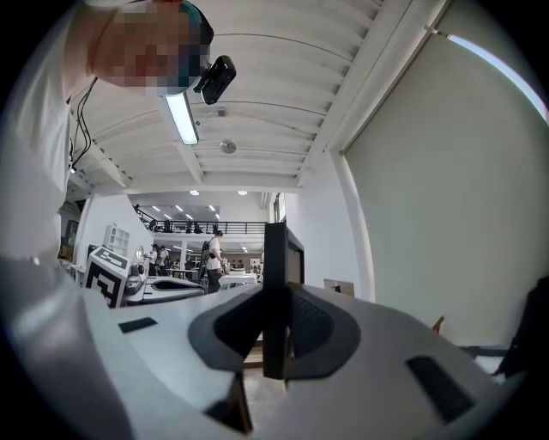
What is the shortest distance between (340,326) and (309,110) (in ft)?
6.449

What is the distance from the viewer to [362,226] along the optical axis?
123.8 centimetres

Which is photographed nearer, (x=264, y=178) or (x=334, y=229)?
(x=334, y=229)

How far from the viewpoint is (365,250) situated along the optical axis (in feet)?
3.756

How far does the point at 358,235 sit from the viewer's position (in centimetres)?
119.1

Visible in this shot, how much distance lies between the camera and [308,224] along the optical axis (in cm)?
231.3

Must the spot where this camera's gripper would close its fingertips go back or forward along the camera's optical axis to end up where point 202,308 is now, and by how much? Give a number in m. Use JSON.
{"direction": "back", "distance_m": 0.047}

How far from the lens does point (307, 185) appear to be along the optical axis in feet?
7.725

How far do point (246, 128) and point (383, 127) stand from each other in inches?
64.96

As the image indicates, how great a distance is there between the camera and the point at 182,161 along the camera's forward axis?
1.940m

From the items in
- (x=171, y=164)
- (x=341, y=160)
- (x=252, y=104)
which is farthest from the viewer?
(x=171, y=164)

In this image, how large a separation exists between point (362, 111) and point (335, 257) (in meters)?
1.716

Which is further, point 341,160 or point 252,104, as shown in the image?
point 341,160

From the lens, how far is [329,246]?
160.1 cm

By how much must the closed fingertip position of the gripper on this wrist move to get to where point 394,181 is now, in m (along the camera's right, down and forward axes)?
(1.063, -0.374, 0.795)

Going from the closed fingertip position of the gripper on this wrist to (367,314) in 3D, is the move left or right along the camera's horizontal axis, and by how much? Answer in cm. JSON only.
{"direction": "right", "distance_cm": 5.7}

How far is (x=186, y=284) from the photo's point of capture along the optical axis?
0.643 feet

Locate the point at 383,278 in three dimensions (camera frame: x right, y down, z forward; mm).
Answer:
(1024, 584, 956)

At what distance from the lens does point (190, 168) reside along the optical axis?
6.136ft

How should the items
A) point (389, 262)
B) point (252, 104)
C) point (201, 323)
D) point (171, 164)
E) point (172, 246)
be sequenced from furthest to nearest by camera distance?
point (172, 246), point (171, 164), point (252, 104), point (389, 262), point (201, 323)

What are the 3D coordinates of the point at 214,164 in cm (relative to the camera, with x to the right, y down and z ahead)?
(-113.6, -96.7, 213.7)

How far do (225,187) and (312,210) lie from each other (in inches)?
66.88

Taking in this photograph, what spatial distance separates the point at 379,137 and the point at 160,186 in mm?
3617

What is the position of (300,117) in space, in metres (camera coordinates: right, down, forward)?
(0.321, -1.324, 1.447)

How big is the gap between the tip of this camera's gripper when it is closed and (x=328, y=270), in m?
1.759

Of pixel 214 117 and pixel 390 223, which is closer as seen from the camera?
pixel 390 223

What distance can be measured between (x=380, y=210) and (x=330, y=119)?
1.261 meters
